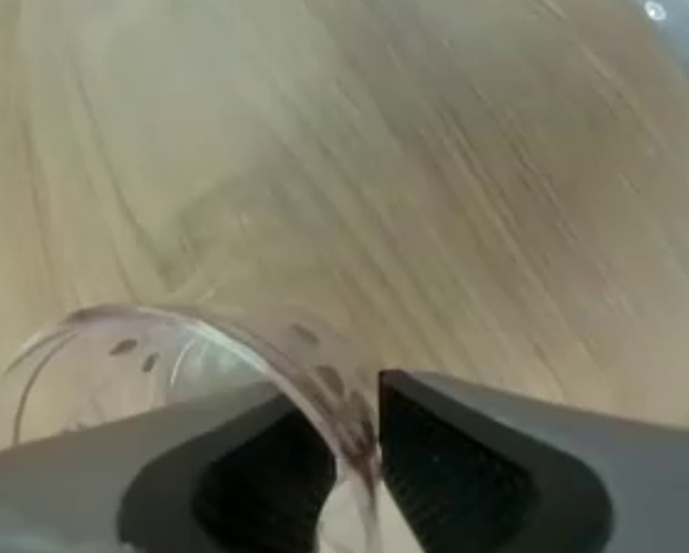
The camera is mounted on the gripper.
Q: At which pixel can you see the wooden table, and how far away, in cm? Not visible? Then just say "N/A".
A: x=283, y=33, 14 centimeters
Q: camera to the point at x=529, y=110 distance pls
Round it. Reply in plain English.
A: Close to 14 centimeters.
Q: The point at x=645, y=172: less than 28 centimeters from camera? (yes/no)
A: Yes.
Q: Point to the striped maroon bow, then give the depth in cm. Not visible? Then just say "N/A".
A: N/A
